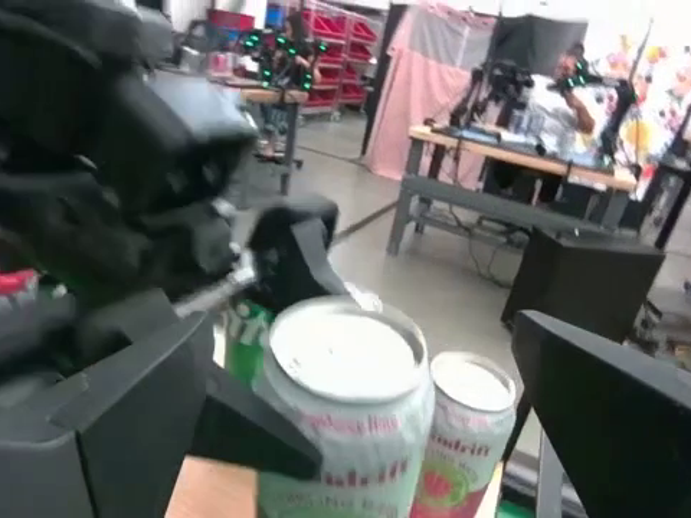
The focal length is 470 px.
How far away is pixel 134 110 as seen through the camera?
16.1cm

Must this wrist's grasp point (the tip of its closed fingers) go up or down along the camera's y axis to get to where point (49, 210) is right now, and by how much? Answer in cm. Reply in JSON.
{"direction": "up", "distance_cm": 3.7}

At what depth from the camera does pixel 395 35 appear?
4.758 m

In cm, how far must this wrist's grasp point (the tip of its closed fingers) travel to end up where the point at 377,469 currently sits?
6.3

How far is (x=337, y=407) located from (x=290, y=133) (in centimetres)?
379.1

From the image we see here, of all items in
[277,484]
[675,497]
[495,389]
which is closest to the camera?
[675,497]

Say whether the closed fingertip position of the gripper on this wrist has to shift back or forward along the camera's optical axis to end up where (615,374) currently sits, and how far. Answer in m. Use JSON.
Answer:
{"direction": "back", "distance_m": 0.031}

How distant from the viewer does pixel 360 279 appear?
2.737m

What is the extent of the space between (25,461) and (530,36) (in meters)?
4.472

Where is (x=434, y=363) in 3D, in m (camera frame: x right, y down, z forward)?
(0.059, 0.070, 0.319)

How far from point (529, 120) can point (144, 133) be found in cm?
317.2

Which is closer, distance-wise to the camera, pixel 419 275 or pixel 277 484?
pixel 277 484

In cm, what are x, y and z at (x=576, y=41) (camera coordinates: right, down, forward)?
(179.2, -169.4, 365.9)

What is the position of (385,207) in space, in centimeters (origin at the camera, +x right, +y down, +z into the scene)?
(33.7, -44.2, 406.8)

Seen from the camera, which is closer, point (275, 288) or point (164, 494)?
point (164, 494)

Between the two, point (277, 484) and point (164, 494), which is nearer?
point (164, 494)

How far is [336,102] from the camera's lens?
18.905 feet

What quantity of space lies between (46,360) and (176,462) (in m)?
0.085

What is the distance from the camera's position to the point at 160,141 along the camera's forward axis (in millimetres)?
159

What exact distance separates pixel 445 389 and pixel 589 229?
250.2 cm

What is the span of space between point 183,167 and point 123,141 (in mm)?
23

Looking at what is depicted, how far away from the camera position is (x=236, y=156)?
0.196 meters

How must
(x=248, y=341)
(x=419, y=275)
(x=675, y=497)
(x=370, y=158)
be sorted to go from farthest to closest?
1. (x=370, y=158)
2. (x=419, y=275)
3. (x=248, y=341)
4. (x=675, y=497)

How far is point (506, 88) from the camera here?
325.9 cm

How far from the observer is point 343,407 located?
0.473ft

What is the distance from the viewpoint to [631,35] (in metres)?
3.477

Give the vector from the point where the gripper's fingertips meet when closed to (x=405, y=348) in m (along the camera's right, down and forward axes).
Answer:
(0.014, 0.014, 0.057)
